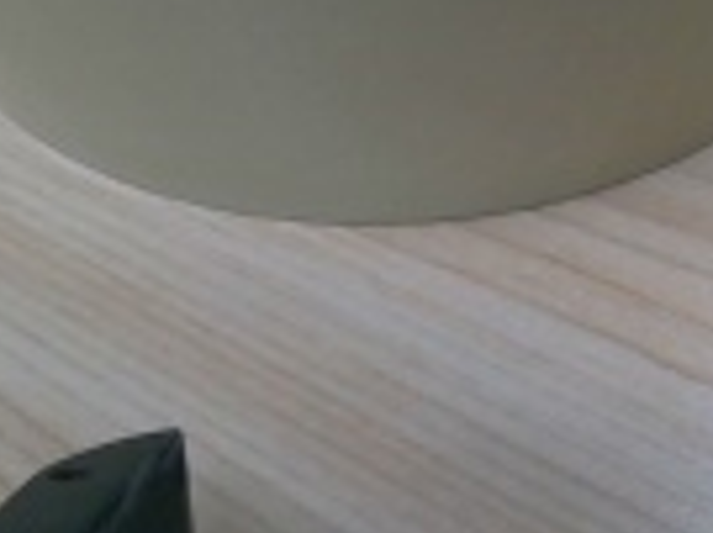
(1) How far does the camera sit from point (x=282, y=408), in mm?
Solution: I'd estimate 115 mm.
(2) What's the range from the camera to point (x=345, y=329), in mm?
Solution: About 120 mm.
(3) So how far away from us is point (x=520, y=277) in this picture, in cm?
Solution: The camera is 12.1 cm from point (x=520, y=277).
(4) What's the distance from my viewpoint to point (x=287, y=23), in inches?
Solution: Its depth is about 4.2 in.
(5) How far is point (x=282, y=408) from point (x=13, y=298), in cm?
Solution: ~3.3 cm
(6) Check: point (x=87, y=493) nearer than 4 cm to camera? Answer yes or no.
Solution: no
